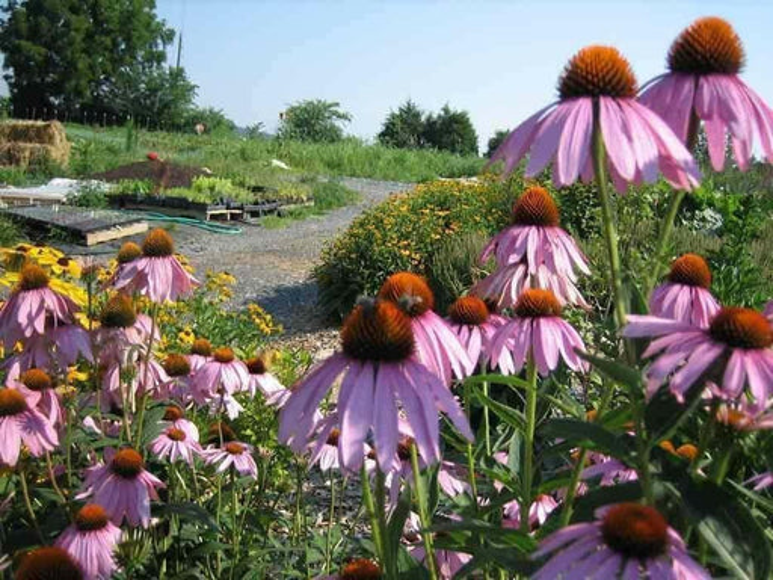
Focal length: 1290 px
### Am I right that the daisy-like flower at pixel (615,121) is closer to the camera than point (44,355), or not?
Yes.

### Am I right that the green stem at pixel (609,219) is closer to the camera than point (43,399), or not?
Yes.

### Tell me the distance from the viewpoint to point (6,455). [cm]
73 cm.

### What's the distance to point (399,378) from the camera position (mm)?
665 mm.

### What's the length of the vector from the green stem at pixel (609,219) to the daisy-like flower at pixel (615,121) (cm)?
5 cm.

